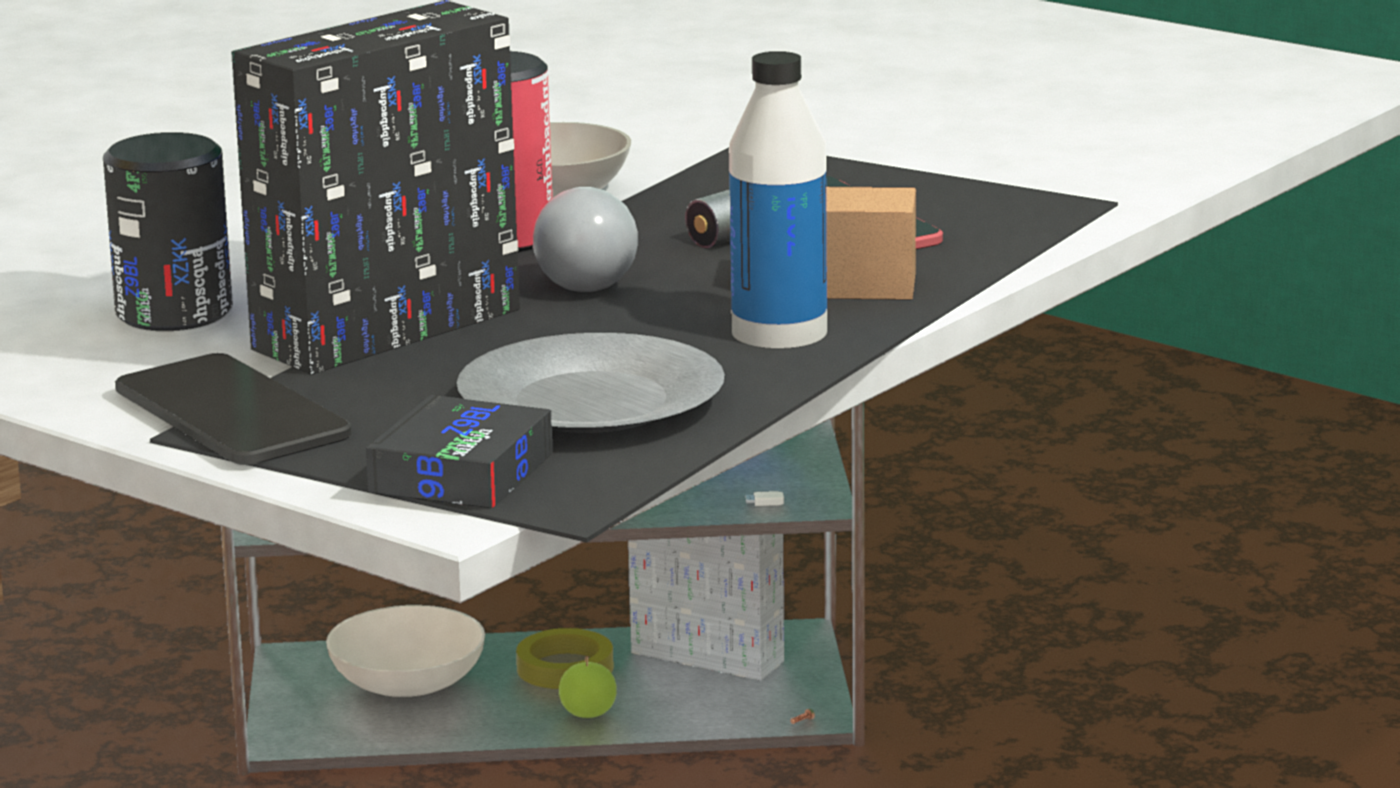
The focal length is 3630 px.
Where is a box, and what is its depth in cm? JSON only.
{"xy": [376, 183], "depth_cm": 217.8}
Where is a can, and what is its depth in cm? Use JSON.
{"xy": [168, 231], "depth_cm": 224.0}
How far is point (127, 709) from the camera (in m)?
3.905
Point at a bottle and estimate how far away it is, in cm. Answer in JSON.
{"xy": [778, 211], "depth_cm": 218.0}
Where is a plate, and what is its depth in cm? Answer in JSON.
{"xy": [595, 379], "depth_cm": 215.4}
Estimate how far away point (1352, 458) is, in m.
4.513
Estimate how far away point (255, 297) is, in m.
2.204
